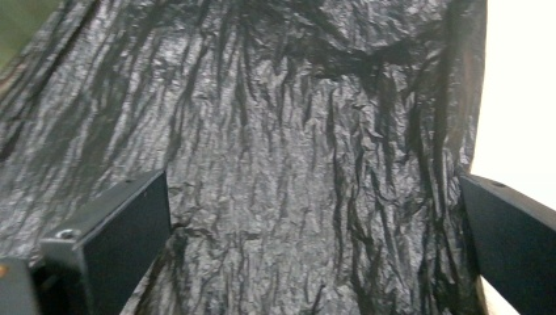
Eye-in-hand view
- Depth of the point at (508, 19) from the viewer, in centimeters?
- About 13.2cm.
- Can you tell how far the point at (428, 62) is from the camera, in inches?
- About 4.7in.
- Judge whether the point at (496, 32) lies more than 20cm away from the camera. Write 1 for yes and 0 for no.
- 0
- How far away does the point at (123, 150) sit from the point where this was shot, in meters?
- About 0.106m.
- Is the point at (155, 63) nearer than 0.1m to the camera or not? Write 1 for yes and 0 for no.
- 0
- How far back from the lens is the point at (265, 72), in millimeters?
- About 125mm.
